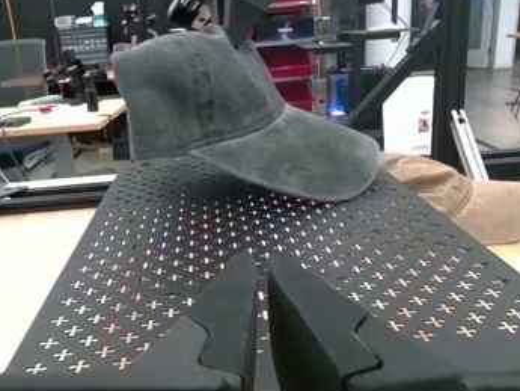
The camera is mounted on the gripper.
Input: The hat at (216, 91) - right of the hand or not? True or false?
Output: false
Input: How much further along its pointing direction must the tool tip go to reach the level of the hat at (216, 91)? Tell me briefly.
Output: Looking down the gripper's axis, the fingertips are behind the hat at (216, 91) by 21.4 cm.
